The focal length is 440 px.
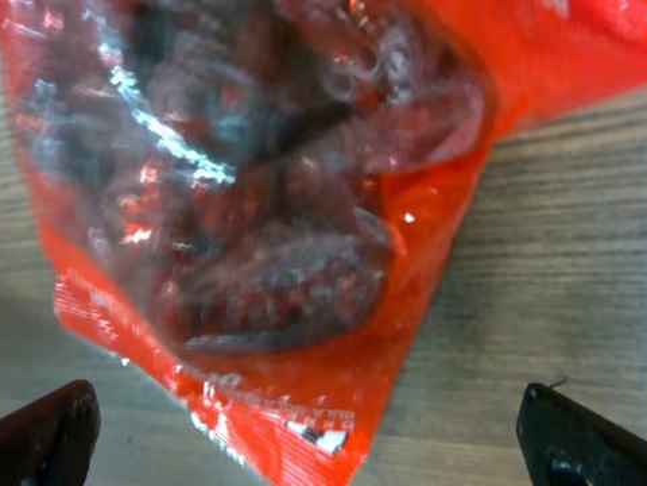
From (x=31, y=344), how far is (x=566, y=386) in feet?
0.61

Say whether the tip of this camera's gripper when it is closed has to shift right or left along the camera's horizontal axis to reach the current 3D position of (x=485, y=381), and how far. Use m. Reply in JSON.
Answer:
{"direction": "right", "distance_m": 0.046}

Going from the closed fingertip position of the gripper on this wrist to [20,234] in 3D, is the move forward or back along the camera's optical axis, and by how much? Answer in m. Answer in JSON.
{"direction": "forward", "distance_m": 0.047}

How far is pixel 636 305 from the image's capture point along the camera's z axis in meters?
0.10

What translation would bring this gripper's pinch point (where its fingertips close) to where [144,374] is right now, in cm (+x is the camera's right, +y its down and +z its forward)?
(-6.1, 1.3, 6.1)

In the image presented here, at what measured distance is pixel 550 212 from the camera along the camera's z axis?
0.09 metres

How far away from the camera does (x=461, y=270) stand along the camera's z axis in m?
0.10

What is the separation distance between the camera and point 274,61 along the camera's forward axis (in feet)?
0.25

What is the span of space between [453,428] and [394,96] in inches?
3.74

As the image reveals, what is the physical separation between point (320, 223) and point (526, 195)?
0.04 metres

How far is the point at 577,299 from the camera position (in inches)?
3.86

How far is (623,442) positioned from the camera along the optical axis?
68 mm

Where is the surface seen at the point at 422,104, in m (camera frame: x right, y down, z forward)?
(0.017, -0.024, 0.077)

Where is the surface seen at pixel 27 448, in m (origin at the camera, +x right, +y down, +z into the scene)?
(-0.049, 0.034, 0.070)

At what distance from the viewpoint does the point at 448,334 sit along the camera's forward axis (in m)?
0.11

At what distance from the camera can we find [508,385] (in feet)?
0.37

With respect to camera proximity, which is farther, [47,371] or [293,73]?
[47,371]

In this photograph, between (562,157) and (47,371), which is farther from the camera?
(47,371)

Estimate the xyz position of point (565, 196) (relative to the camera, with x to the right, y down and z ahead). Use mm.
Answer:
(49, -9, 89)

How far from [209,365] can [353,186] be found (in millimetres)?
50

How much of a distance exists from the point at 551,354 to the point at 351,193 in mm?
66

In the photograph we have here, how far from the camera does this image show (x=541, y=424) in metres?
0.09

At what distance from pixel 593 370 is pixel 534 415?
0.085 feet

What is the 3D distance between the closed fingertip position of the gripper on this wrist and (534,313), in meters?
0.06

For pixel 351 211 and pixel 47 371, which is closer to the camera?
pixel 351 211
